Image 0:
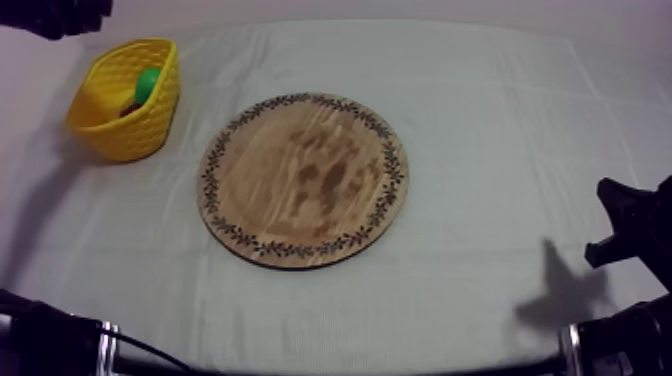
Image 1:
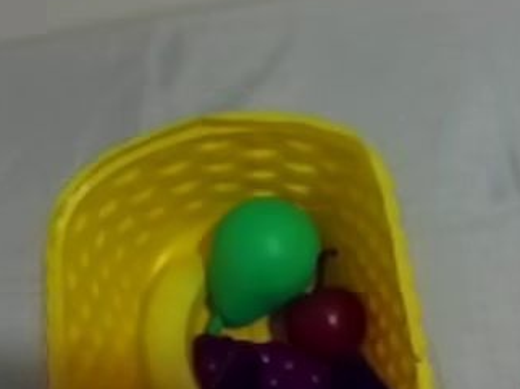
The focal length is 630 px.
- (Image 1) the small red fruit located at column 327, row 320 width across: 4.9 cm
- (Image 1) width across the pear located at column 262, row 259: 7.0 cm
